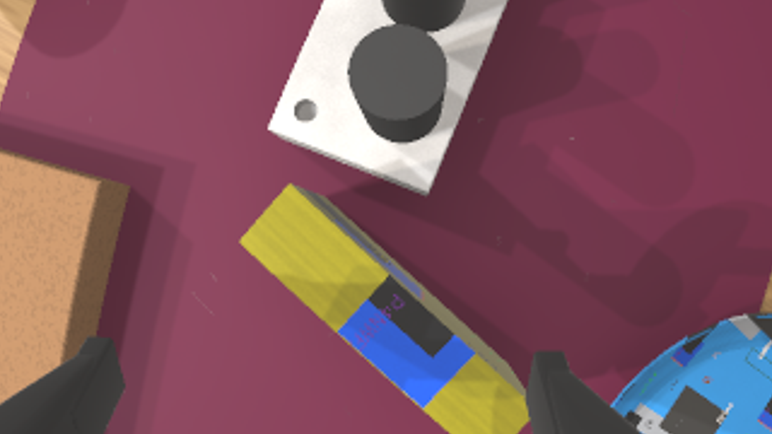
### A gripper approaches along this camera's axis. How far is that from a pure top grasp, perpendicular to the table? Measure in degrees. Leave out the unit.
3

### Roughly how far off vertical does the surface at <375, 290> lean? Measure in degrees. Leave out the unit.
90

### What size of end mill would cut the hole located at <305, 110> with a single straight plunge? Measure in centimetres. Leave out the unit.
1

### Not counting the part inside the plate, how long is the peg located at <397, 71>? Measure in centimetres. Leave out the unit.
5

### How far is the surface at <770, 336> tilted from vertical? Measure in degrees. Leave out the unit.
58

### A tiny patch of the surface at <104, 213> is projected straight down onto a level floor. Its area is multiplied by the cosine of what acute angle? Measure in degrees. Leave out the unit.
89

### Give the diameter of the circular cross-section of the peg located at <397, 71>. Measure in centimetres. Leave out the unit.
3

